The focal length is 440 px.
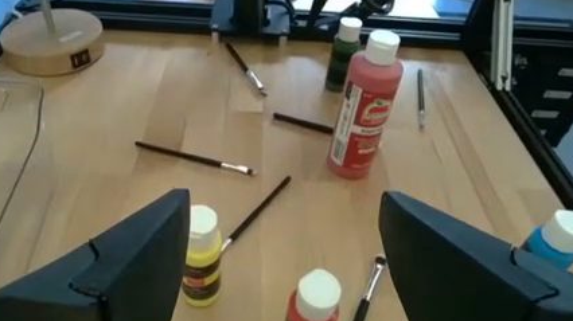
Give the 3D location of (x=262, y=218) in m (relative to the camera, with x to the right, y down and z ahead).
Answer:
(-0.025, 0.057, 0.440)

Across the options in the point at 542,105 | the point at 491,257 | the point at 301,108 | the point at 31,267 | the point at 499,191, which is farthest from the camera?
the point at 542,105

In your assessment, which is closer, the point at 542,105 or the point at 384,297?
the point at 384,297

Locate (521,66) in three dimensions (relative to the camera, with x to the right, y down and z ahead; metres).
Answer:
(0.386, -0.157, 0.748)

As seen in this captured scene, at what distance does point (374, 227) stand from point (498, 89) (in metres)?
0.341

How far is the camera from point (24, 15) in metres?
0.629

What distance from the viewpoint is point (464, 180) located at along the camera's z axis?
0.514 meters

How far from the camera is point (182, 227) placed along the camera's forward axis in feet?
0.312

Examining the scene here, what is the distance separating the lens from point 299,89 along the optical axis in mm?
605

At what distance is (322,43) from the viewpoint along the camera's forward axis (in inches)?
27.63

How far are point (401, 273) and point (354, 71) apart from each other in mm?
336

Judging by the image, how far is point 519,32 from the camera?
74.2cm

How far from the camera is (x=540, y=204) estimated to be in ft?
1.644

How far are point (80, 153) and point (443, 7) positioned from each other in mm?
633

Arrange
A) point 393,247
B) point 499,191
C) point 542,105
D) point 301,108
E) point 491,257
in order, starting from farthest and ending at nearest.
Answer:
point 542,105 > point 301,108 > point 499,191 > point 393,247 > point 491,257

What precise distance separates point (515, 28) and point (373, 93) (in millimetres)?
471

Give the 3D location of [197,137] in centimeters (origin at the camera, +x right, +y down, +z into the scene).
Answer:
(-10.7, -2.7, 51.2)

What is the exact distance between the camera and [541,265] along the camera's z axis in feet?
0.240

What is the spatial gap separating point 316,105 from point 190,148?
183 mm

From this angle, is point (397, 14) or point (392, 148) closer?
point (392, 148)

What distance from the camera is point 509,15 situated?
25.60 inches

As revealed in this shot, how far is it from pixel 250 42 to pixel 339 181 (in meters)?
0.309

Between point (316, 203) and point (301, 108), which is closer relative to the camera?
point (316, 203)
